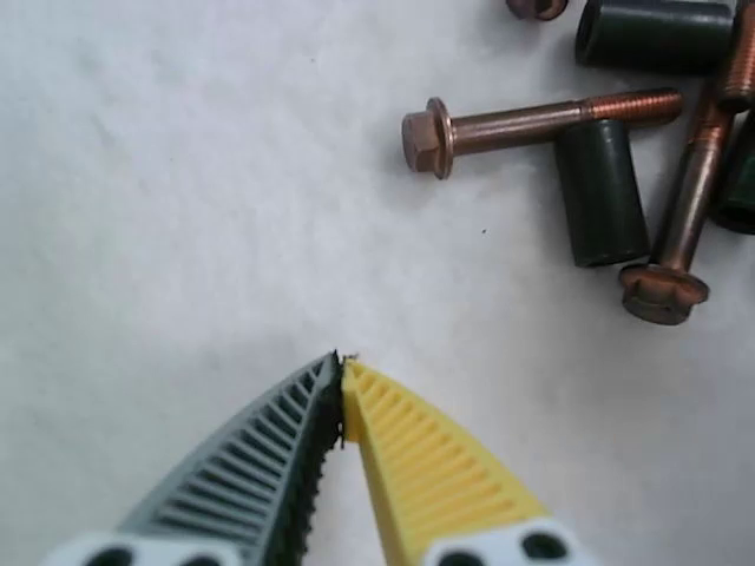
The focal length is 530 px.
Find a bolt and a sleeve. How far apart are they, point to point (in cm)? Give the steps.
Bolt: pixel (537, 118), depth ≈ 15.5 cm
Sleeve: pixel (602, 190), depth ≈ 14.8 cm
Difference in the image plane ≈ 2.7 cm
Depth difference = 15.5 − 14.8 = 0.7 cm
Straight-line distance = √(difference in the image plane² + depth difference²) = √(2.7² + 0.7²) = 2.8 cm
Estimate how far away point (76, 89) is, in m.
0.174
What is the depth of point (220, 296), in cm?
15.9
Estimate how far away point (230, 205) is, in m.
0.163
